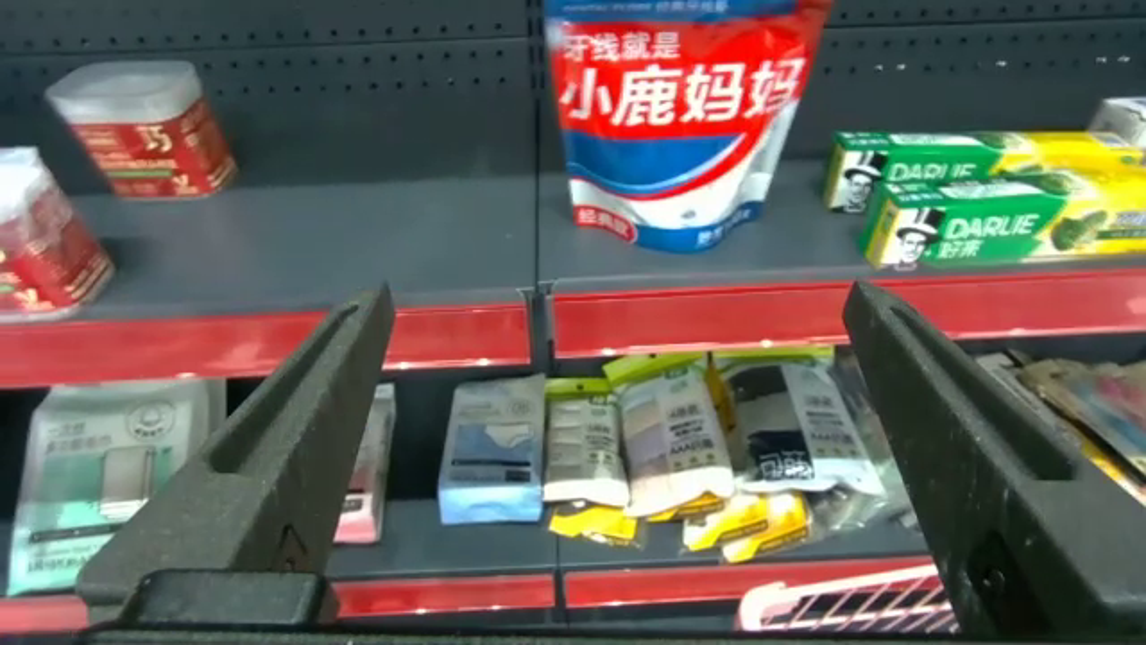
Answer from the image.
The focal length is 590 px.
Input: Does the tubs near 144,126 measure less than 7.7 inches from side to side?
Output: yes
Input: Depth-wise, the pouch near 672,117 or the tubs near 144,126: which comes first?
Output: the pouch
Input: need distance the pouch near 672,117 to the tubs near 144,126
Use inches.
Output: 14.3 inches
